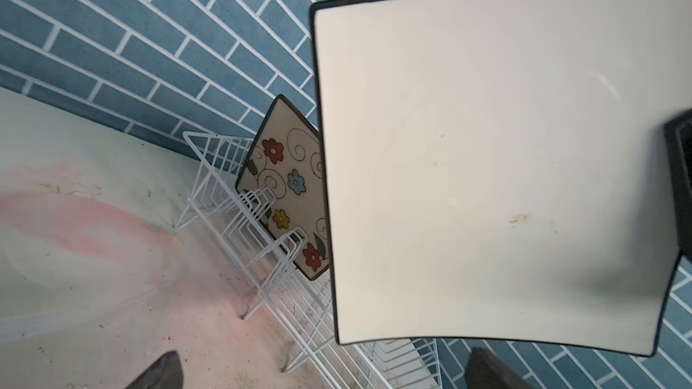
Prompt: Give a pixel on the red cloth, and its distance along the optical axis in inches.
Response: not in frame

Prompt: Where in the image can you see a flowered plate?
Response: x=282, y=190

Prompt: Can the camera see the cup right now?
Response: no

